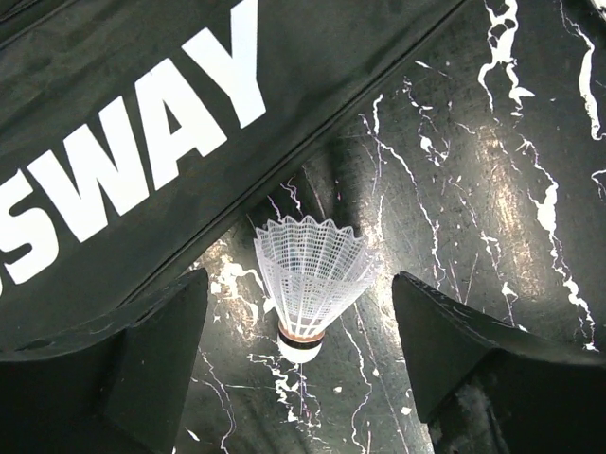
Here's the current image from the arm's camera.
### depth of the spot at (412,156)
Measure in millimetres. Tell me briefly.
The spot at (412,156) sits 208 mm from the camera.

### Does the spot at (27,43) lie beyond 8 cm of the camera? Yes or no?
yes

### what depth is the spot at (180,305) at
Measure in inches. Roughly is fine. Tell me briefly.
The spot at (180,305) has a depth from the camera of 5 in.

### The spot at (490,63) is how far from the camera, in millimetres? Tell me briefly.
From the lens, the spot at (490,63) is about 197 mm away.

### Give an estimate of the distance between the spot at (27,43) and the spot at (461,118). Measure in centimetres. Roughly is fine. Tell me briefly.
Between the spot at (27,43) and the spot at (461,118), the distance is 23 cm.

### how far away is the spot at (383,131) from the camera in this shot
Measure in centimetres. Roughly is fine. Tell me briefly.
The range from the camera to the spot at (383,131) is 20 cm.

